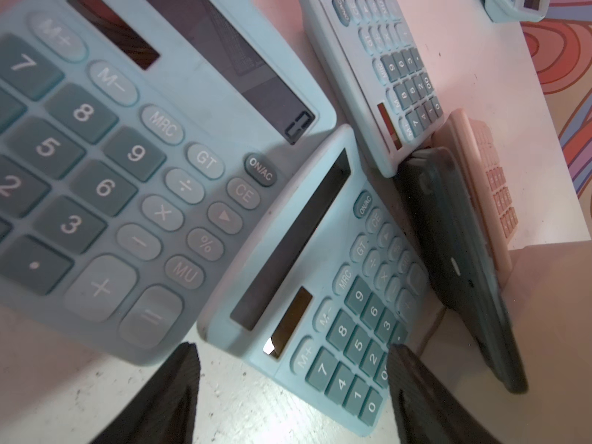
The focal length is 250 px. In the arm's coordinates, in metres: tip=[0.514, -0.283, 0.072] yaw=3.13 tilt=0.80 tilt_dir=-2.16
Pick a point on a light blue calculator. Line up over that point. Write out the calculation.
Light blue calculator: pixel (334, 307)
Where the gripper would land: (278, 340)
Offset right in the image ≈ 0.035 m
Offset up in the image ≈ 0.011 m
Image right, in the arm's axes = (cos(yaw), sin(yaw)) = (cos(3.13), sin(3.13)) = (-1.000, 0.012)
Image up, in the arm's axes = (-sin(yaw), cos(yaw)) = (-0.012, -1.000)
Move = offset right · image right + offset up · image up = 0.035 · (-1.000, 0.012) + 0.011 · (-0.012, -1.000) = (-0.035, -0.011) m
Target = tip + move = (0.514, -0.283) + (-0.035, -0.011) = (0.479, -0.294) m
Distance to move = √((-0.035)² + (-0.011)²) = 0.037 m
Lined up to begin with (within 0.02 m)? 0.037 ≥ 0.02, so no
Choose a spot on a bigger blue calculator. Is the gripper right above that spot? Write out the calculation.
Bigger blue calculator: pixel (104, 154)
Where the gripper would land: (278, 340)
Offset right in the image ≈ -0.075 m
Offset up in the image ≈ 0.074 m
Image right, in the arm's axes = (cos(yaw), sin(yaw)) = (cos(3.13), sin(3.13)) = (-1.000, 0.012)
Image up, in the arm's axes = (-sin(yaw), cos(yaw)) = (-0.012, -1.000)
Move = offset right · image right + offset up · image up = -0.075 · (-1.000, 0.012) + 0.074 · (-0.012, -1.000) = (0.074, -0.075) m
Target = tip + move = (0.514, -0.283) + (0.074, -0.075) = (0.588, -0.358) m
Distance to move = √(0.074² + (-0.075)²) = 0.105 m
Lined up (within 0.02 m)? 0.105 ≥ 0.02, so no
